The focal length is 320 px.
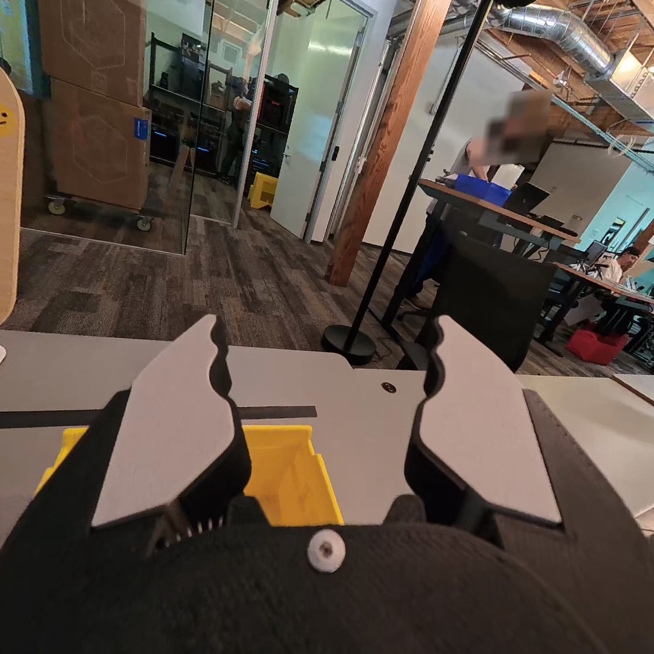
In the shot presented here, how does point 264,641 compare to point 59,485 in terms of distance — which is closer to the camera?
point 264,641

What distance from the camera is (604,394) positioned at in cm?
106.3

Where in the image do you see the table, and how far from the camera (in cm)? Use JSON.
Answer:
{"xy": [362, 421], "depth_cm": 52.9}

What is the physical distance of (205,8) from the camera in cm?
370.3

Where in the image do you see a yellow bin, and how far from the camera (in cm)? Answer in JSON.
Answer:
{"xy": [288, 475], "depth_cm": 35.2}

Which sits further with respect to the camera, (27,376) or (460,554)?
(27,376)

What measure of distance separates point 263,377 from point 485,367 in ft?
1.58

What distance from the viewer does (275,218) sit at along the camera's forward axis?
15.734 ft

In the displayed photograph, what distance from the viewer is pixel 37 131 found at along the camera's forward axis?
2345 millimetres

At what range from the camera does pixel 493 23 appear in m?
2.73

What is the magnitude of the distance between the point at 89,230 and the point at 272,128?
3.16 m

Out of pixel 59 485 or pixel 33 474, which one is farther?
pixel 33 474

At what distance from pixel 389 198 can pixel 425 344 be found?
4314mm

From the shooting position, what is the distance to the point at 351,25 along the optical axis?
340.5 cm

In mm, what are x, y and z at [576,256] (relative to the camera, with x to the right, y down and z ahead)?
(3064, -864, 3845)

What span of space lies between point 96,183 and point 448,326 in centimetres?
313.8

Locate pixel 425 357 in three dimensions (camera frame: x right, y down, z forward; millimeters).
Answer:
(323, 100, 1023)

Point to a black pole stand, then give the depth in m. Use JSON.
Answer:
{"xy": [349, 344], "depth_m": 2.060}

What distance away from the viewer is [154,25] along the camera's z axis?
367.4cm

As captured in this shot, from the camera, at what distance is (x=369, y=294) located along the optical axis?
197.2 centimetres
